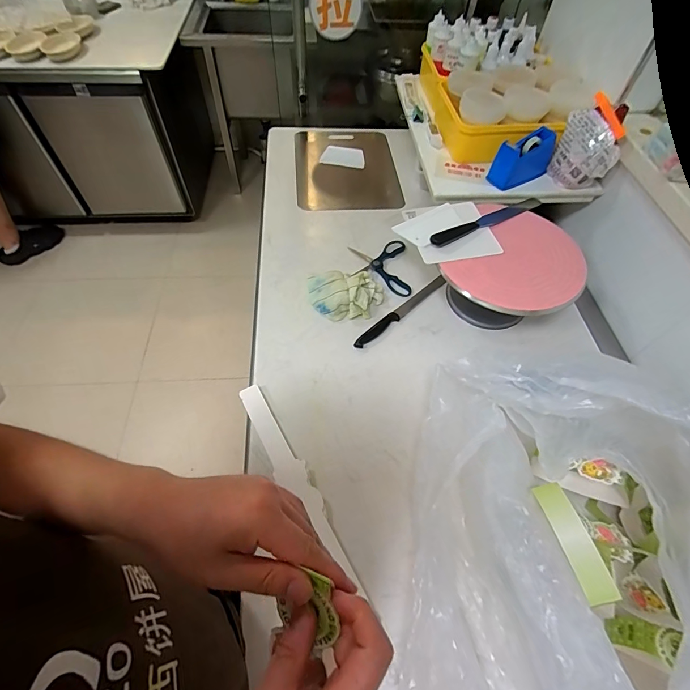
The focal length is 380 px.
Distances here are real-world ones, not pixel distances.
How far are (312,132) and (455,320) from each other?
0.84 meters

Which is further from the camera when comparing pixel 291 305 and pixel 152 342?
pixel 152 342

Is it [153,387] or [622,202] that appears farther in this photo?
[153,387]

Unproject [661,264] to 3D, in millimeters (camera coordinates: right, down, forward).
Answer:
(633, -160, 760)

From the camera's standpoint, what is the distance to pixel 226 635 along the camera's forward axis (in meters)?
0.38

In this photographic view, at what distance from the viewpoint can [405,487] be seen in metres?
0.61

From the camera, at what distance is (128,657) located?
0.26 metres

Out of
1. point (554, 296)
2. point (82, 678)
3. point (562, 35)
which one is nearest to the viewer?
point (82, 678)

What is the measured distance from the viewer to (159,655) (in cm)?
28.1

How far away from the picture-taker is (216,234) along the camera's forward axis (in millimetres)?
2227

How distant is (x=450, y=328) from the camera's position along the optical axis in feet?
2.70

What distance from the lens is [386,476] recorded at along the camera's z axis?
0.63 m

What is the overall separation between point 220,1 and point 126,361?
2.06m

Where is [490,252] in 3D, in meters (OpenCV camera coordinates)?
(0.287, -0.181, 0.746)

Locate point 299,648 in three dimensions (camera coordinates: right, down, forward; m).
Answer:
(-0.029, 0.199, 0.249)

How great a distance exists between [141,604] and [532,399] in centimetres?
45.5

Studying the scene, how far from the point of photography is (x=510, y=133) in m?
0.82

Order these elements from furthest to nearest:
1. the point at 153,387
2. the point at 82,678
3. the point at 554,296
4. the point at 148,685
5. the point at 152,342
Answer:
1. the point at 152,342
2. the point at 153,387
3. the point at 554,296
4. the point at 148,685
5. the point at 82,678

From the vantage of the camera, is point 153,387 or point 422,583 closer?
point 422,583

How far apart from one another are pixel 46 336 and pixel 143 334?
431mm

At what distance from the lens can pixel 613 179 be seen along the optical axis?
830 mm

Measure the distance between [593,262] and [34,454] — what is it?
3.393ft

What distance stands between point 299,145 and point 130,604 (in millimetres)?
1267
